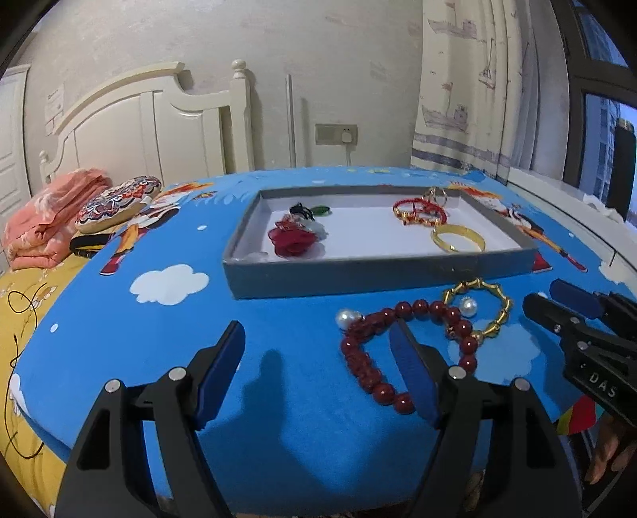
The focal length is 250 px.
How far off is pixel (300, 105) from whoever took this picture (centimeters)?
~84.8 centimeters
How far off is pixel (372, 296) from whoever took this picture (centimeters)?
~17.7 centimeters
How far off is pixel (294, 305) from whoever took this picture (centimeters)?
~17.2 centimeters
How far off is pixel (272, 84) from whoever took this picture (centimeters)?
~78.8 centimeters
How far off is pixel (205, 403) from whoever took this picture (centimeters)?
~6.4 centimeters
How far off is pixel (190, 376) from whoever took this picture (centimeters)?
~6.9 centimeters
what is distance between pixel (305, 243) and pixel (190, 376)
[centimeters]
~16.1 centimeters
